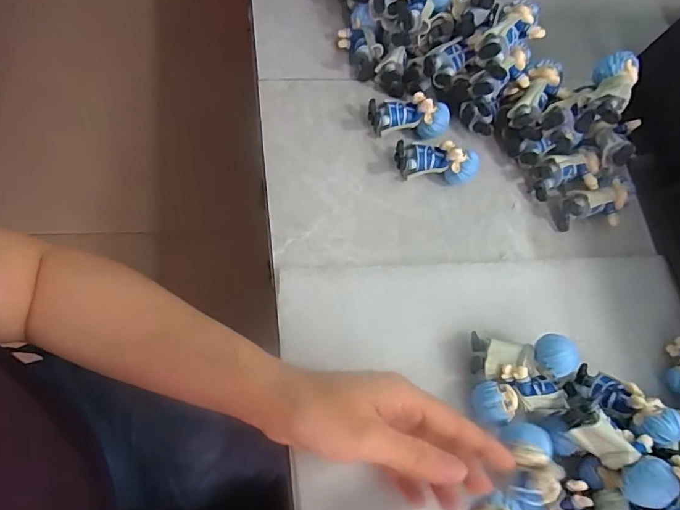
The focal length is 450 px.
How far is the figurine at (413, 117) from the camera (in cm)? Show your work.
Edge pixels: (367, 111), (450, 119)
True span ≈ 6.6 cm
Span in pixels = sqrt((450 - 367)^2 + (119 - 111)^2) = 83 px
Depth = focal length * true span / span in pixels = 450 * 6.6 / 83 = 35.8 cm
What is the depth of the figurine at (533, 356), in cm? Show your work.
Edge pixels: (470, 358), (582, 359)
True span ≈ 7.4 cm
Span in pixels = sqrt((582 - 470)^2 + (359 - 358)^2) = 112 px
Depth = focal length * true span / span in pixels = 450 * 7.4 / 112 = 29.7 cm
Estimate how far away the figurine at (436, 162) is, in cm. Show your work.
Edge pixels: (394, 156), (478, 167)
True span ≈ 6.6 cm
Span in pixels = sqrt((478 - 394)^2 + (167 - 156)^2) = 85 px
Depth = focal length * true span / span in pixels = 450 * 6.6 / 85 = 34.9 cm
